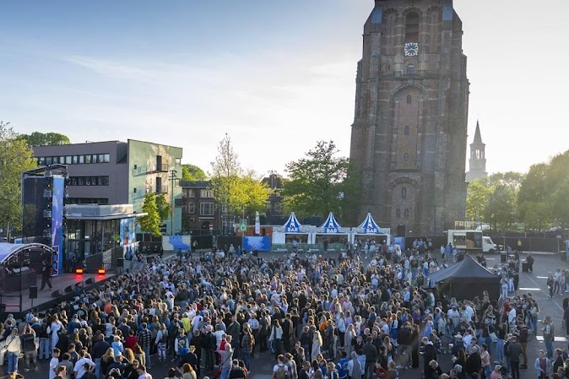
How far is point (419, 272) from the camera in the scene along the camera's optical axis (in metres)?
28.6

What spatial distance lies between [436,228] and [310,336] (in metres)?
43.0

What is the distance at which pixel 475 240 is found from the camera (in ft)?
148

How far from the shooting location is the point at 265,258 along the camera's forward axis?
134 feet

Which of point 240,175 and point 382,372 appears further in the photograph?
point 240,175

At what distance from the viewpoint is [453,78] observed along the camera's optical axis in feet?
191

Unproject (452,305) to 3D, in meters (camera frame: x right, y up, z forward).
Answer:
(5.74, -3.95, 18.28)

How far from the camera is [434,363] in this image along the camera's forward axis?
12.0 metres

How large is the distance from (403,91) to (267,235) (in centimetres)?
2442

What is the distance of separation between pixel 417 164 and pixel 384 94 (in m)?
8.52

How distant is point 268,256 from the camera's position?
43301 mm

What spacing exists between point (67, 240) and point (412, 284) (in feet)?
76.4

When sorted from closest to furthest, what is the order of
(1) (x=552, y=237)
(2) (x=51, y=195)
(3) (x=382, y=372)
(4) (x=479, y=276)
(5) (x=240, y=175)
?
(3) (x=382, y=372)
(4) (x=479, y=276)
(2) (x=51, y=195)
(1) (x=552, y=237)
(5) (x=240, y=175)

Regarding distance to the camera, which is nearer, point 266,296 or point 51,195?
point 266,296

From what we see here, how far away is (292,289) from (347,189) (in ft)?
122

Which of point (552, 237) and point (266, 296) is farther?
point (552, 237)

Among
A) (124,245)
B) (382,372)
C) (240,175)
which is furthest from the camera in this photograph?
(240,175)

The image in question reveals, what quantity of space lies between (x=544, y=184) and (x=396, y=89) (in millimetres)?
29836

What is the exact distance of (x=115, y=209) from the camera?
41.1 m

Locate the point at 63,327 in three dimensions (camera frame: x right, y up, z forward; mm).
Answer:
(-6122, -3849, 15358)

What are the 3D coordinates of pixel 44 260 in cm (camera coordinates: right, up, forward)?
(-1182, -350, 2730)

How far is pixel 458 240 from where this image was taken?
150 ft

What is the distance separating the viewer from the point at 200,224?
263 ft
